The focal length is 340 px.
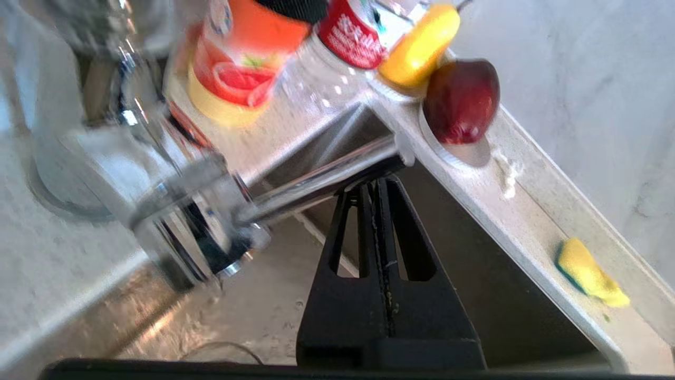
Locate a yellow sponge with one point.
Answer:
(587,272)

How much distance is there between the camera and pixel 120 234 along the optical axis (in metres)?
0.196

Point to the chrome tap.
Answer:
[221, 180]

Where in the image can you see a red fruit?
(461, 100)
